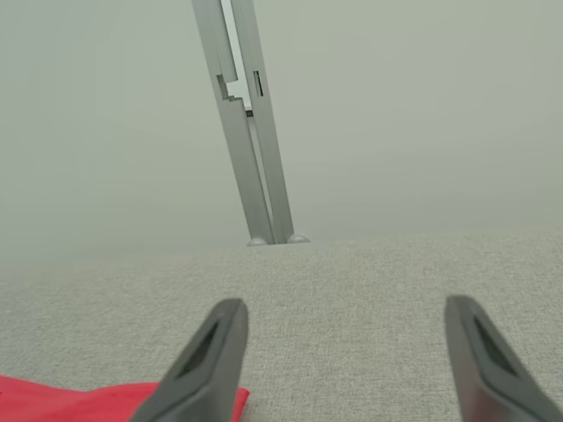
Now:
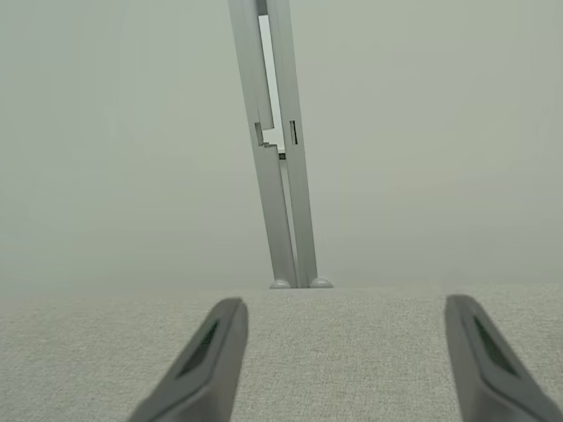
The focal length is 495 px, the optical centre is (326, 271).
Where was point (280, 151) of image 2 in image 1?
[247, 109]
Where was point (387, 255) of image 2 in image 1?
[363, 207]
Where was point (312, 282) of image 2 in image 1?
[289, 238]
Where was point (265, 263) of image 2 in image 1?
[238, 218]
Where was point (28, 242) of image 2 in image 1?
out of view
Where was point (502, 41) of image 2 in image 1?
out of view
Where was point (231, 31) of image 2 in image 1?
out of view
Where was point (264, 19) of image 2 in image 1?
out of view
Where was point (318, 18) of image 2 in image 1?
out of view
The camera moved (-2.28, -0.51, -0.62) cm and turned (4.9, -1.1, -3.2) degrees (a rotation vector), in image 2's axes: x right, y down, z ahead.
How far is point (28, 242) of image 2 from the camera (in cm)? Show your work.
Same point in image 1: out of view, so can't triangulate
Estimated depth ≈ 91.3 cm
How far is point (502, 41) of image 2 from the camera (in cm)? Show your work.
Same point in image 1: out of view, so can't triangulate
Estimated depth ≈ 66.2 cm
